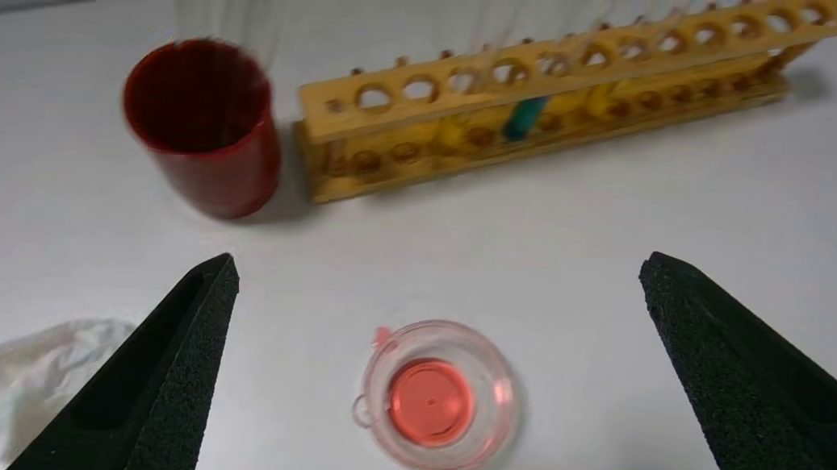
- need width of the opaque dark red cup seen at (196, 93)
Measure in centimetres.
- 7.8cm.
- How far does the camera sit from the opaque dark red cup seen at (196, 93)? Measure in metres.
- 0.324m.
